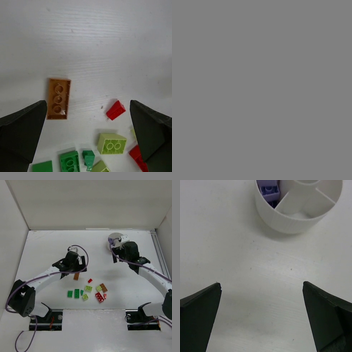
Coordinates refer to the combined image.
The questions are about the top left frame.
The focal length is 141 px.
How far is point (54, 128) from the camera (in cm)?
23.1
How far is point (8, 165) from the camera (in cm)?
8.5
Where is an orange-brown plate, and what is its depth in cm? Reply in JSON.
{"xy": [58, 98], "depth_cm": 21.5}
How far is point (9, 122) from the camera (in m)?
0.09
